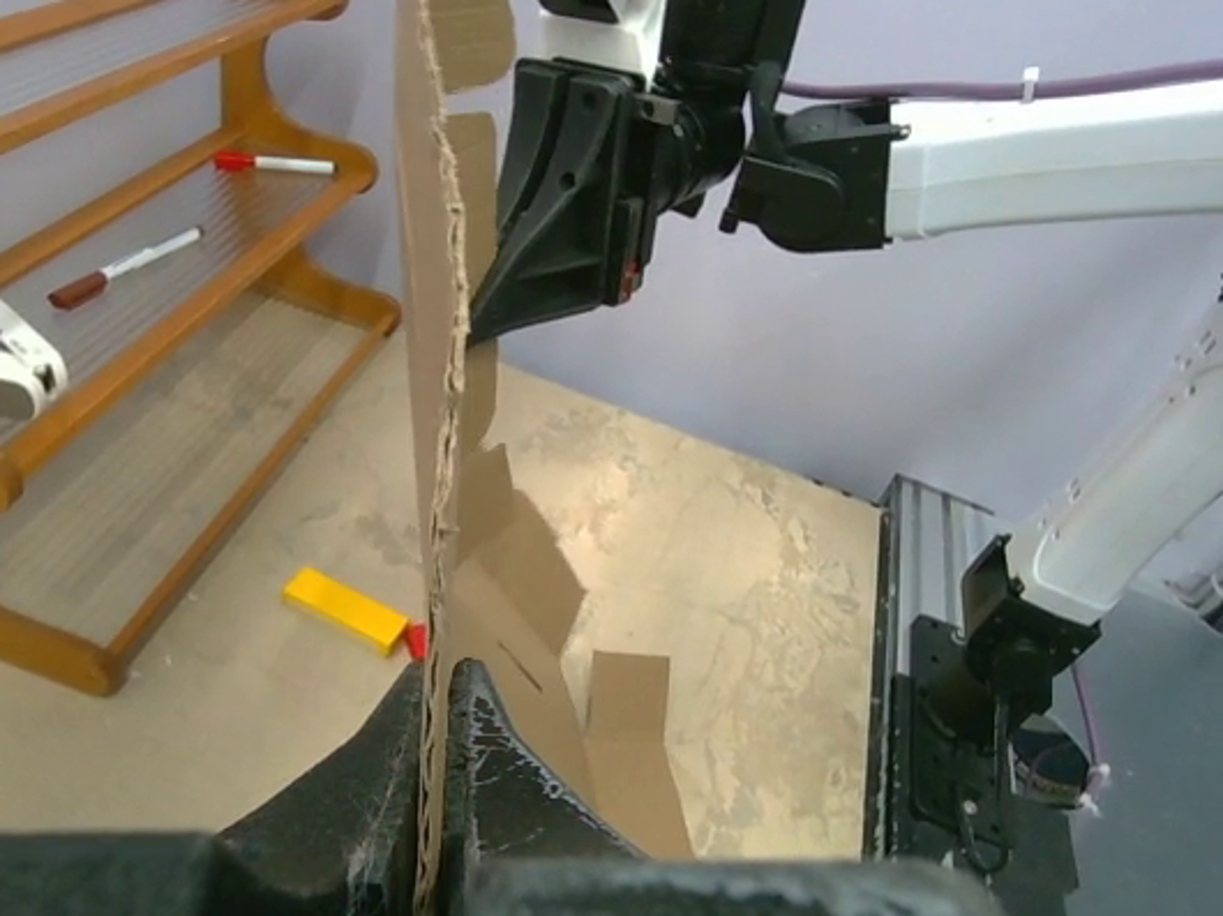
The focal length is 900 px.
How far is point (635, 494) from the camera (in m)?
0.80
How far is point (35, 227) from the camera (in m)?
0.62
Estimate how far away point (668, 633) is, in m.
0.69
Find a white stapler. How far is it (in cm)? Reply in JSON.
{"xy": [10, 374], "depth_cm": 47.2}
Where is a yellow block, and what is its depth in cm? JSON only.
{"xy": [312, 589], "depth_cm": 63.0}
